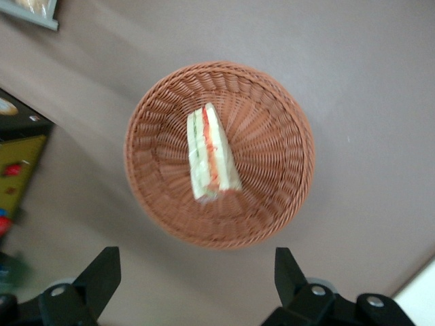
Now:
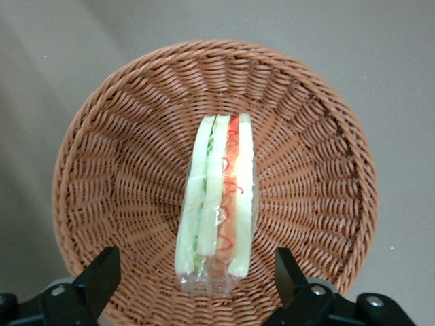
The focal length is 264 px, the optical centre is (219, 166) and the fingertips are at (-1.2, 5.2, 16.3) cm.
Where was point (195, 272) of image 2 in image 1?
[204, 195]
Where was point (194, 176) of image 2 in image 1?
[191, 151]
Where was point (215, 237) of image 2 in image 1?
[208, 176]
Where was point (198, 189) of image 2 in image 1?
[194, 157]
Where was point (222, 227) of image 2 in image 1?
[211, 170]
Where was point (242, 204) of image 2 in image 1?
[217, 155]
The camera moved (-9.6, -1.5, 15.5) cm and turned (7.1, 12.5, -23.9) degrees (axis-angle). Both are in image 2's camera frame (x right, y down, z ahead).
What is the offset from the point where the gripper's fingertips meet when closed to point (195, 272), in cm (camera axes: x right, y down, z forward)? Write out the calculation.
Match in image 1: (204, 195)
Lens distortion: small
Without the rotation = (204, 195) rotated by (-7.1, -12.5, 23.9) degrees = (127, 208)
Disparity in x = 127 - 195 = -68 px
Pixels from centre = 127 - 219 = -92 px
Depth = (focal length * move right - pixels from centre * move ahead) / disparity = (264 * (-9.6) - (-92) * 15.5) / (-68) = (-2534.4 - (-1426)) / (-68) = -1108.4 / (-68) = 16.3 cm
Right of the camera = (x - centre x) * depth / focal length = (195 - 219) * 16.3 / 264 = -1.5 cm
Down from the camera = (y - centre y) * depth / focal length = (272 - 166) * 16.3 / 264 = 6.5 cm
Offset = (right, down, depth) - fingertips = (-1.5, 6.5, 16.3) - (-1.2, 5.2, 16.3) = (-0.3, 1.3, 0.0) cm
Would closing now pinch that exact spot? maybe
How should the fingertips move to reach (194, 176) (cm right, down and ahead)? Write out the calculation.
Match in image 1: (191, 151)
Lens distortion: small
Without the rotation = (191, 151) rotated by (-7.1, -12.5, 23.9) degrees = (134, 160)
Disparity in x = 134 - 194 = -60 px
Pixels from centre = 134 - 219 = -85 px
Depth = (focal length * move right - pixels from centre * move ahead) / disparity = (264 * (-9.6) - (-85) * 15.5) / (-60) = (-2534.4 - (-1317.5)) / (-60) = -1216.9 / (-60) = 20.3 cm
Right of the camera = (x - centre x) * depth / focal length = (194 - 219) * 20.3 / 264 = -1.9 cm
Down from the camera = (y - centre y) * depth / focal length = (176 - 166) * 20.3 / 264 = 0.8 cm
Offset = (right, down, depth) - fingertips = (-1.9, 0.8, 20.3) - (-1.2, 5.2, 16.3) = (-0.7, -4.4, 4.0) cm
Would closing now pinch that exact spot? no
